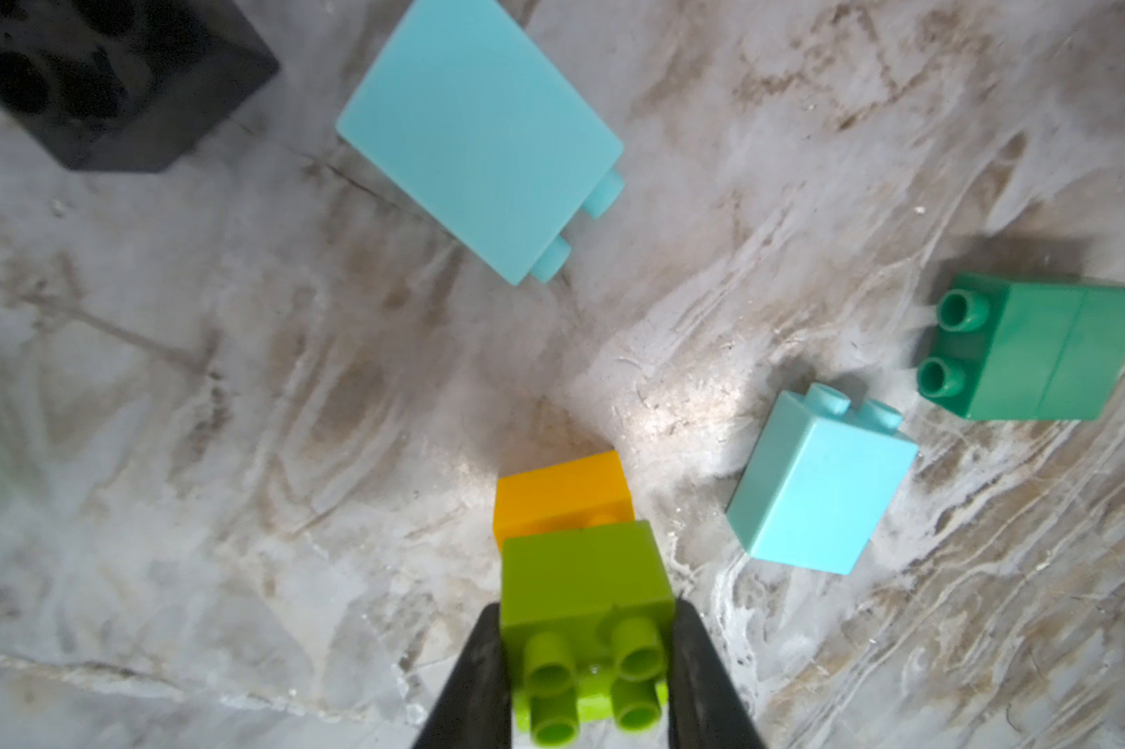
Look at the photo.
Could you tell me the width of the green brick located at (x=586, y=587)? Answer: About 3.0 centimeters
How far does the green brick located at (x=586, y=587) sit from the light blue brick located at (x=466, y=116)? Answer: About 8.1 centimeters
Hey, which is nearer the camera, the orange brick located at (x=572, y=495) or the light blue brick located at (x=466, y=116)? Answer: The light blue brick
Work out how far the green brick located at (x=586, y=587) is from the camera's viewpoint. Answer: About 8.6 centimeters
